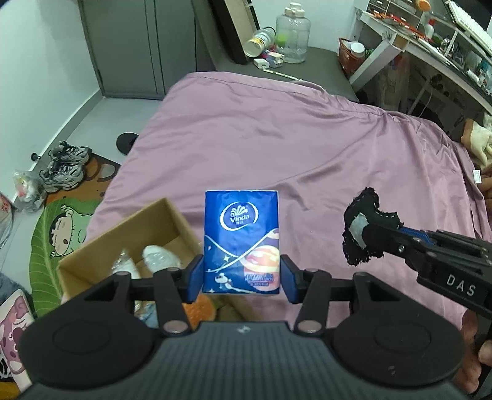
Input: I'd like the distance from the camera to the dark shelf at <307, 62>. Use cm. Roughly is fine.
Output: 70
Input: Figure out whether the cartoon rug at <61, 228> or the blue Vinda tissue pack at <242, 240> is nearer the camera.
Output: blue Vinda tissue pack
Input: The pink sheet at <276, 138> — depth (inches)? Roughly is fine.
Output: 16
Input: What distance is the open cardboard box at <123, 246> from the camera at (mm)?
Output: 242
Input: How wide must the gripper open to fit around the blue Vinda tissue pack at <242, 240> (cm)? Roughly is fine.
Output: 5
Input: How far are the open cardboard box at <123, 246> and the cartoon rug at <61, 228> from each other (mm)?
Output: 828
